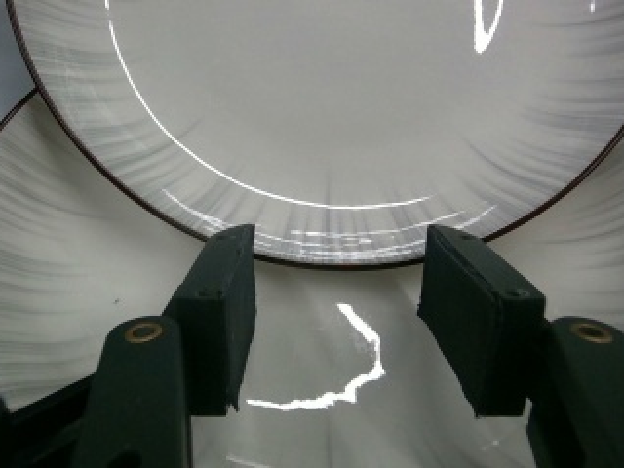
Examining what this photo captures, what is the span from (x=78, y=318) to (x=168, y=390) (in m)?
0.065

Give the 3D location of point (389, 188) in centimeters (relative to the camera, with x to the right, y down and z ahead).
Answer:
(2.4, -1.4, 13.0)

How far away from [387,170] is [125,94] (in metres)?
0.084

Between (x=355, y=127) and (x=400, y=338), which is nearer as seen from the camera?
(x=400, y=338)

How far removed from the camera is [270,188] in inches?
5.14

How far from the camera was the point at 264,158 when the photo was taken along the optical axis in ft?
0.447

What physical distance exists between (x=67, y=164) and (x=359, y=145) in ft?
0.298

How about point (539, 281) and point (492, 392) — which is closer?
point (492, 392)

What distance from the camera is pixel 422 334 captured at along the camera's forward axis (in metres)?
0.116

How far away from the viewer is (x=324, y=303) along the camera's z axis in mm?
119

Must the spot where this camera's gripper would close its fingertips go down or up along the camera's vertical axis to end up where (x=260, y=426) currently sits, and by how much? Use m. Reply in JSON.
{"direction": "down", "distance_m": 0.038}

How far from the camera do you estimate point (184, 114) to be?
0.136 metres

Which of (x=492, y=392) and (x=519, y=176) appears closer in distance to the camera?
(x=492, y=392)

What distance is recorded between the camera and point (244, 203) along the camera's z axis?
12.5 cm

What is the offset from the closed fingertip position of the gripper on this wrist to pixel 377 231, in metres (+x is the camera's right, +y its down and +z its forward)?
(0.011, -0.007, 0.007)

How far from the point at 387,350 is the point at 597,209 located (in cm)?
7.4

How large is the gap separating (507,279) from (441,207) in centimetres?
5.8

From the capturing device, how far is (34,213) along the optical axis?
11.1 centimetres

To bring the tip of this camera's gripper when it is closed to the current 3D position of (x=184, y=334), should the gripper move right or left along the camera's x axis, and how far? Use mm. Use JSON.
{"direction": "left", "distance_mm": 26}

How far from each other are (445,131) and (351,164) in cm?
3.3

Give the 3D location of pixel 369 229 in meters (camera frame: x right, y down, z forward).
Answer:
(0.016, -0.001, 0.121)

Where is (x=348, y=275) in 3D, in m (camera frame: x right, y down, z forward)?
(0.010, 0.012, 0.120)

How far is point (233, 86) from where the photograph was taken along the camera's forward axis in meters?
0.146

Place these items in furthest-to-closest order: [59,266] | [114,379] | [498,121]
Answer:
[498,121], [59,266], [114,379]

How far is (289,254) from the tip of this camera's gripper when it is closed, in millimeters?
13

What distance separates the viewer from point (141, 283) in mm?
116

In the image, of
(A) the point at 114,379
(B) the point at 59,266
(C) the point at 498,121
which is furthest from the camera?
(C) the point at 498,121
